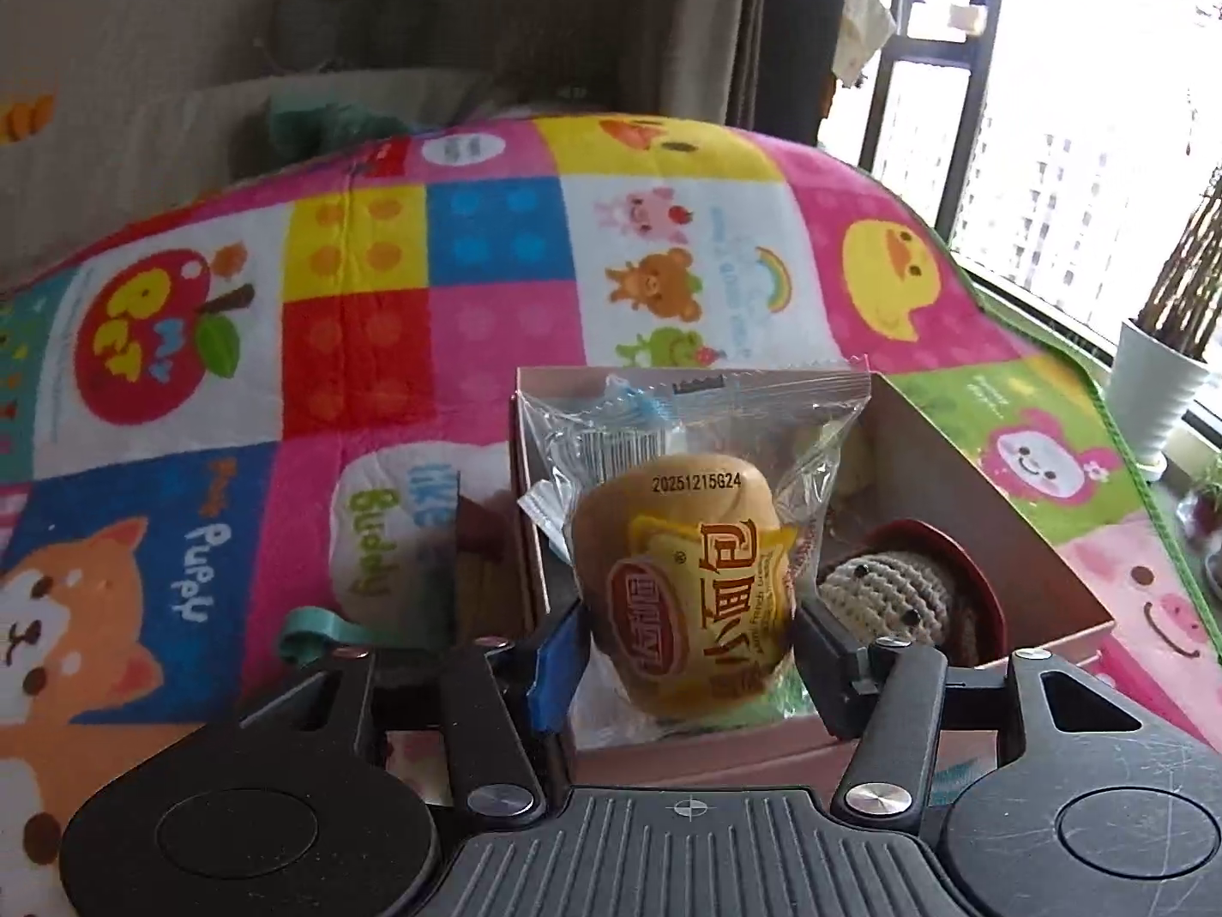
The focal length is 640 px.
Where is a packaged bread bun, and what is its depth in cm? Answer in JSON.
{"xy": [678, 548], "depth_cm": 11.5}
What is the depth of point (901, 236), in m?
0.54
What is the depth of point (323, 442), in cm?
32.0
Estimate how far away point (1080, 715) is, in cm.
7.4
